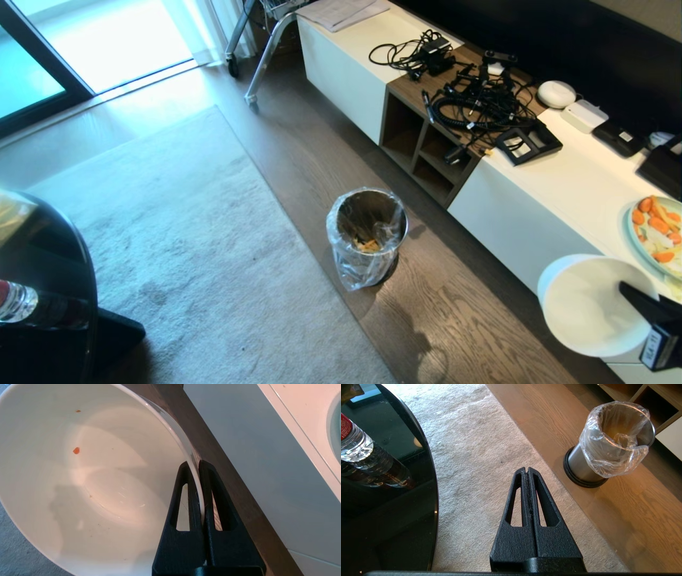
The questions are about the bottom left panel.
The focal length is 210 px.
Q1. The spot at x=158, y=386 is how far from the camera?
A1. 76.2 centimeters.

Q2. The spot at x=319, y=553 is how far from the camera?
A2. 42.9 centimeters.

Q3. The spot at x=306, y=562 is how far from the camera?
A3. 50.7 centimeters.

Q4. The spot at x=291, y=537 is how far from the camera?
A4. 51.1 centimeters.

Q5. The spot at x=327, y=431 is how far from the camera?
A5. 31.7 centimeters.

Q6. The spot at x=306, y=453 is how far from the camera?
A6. 31.4 centimeters.

